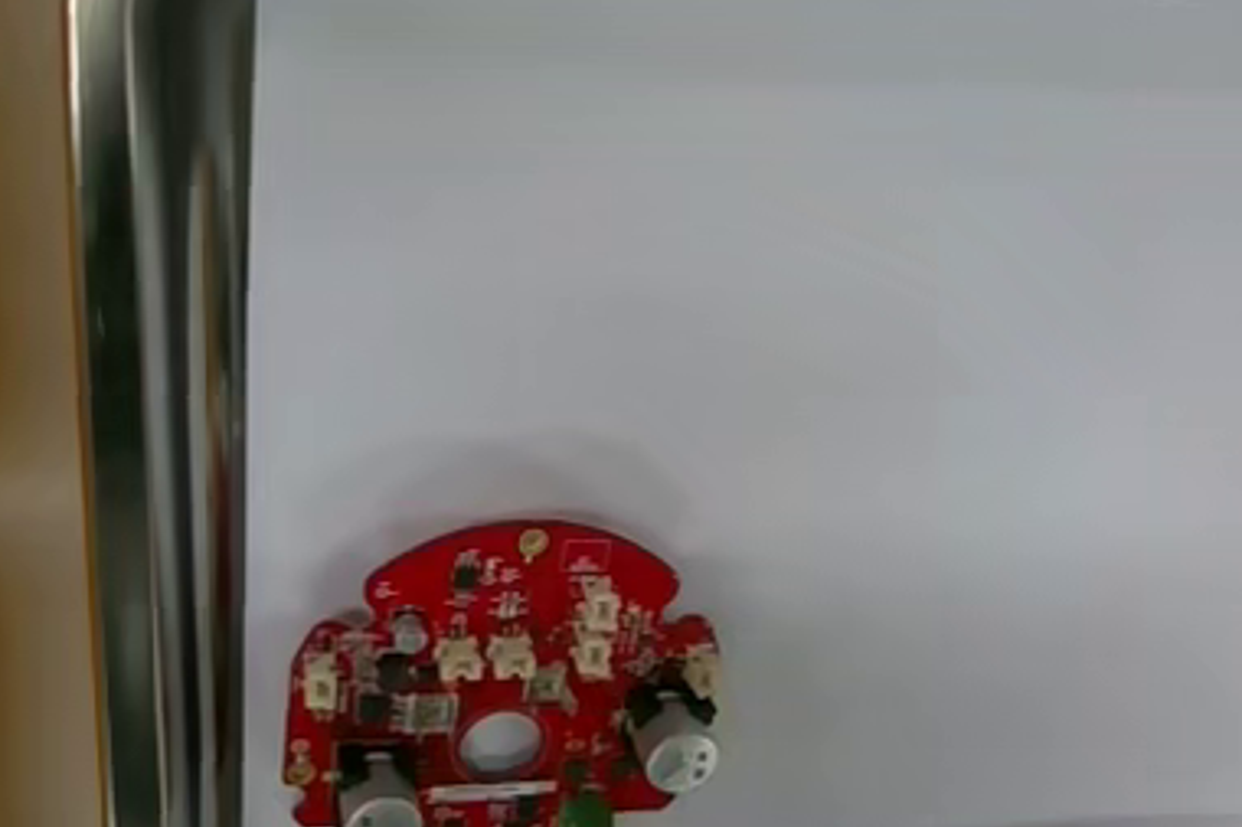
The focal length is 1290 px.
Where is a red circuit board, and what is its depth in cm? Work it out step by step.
Position in the image: (567, 632)
Opposite edges: (289, 699), (714, 699)
Apparent span = 714 - 289 = 425 px
Actual span ≈ 8.9 cm
Distance from the camera = focal length * actual span / apparent span = 1290 * 8.9 / 425 = 27.0 cm
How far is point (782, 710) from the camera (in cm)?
29.4
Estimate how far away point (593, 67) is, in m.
0.25
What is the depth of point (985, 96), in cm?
27.0
